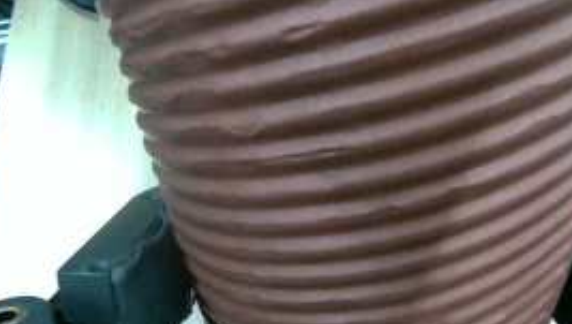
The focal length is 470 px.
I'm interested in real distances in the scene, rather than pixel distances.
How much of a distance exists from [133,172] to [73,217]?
31 millimetres

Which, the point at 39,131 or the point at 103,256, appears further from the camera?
the point at 39,131

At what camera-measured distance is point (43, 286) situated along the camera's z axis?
0.189 meters

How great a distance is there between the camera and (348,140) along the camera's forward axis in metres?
0.045

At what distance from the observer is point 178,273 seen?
3.27 inches

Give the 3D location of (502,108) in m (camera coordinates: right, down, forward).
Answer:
(0.020, -0.005, 0.043)

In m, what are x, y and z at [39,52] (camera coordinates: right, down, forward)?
(-0.131, -0.058, 0.262)

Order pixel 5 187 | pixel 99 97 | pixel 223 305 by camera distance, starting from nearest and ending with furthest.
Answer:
pixel 223 305
pixel 5 187
pixel 99 97

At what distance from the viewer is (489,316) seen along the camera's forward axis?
5.7 centimetres

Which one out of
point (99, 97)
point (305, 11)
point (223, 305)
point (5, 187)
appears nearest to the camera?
point (305, 11)

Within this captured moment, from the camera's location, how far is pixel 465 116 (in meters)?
0.043

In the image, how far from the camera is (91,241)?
7.4cm

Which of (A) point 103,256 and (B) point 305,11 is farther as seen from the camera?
(A) point 103,256

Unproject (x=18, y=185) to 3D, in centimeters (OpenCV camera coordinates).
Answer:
(-11.9, 1.1, 21.8)

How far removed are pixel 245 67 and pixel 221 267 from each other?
0.092 ft

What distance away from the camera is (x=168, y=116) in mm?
54

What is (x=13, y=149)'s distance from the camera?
0.229 m

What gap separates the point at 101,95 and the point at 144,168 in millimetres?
52

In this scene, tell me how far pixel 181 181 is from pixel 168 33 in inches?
0.73

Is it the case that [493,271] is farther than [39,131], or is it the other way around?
[39,131]

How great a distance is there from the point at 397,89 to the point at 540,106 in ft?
0.048

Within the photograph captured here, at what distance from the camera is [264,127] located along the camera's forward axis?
1.82 inches

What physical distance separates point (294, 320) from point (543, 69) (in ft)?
0.133
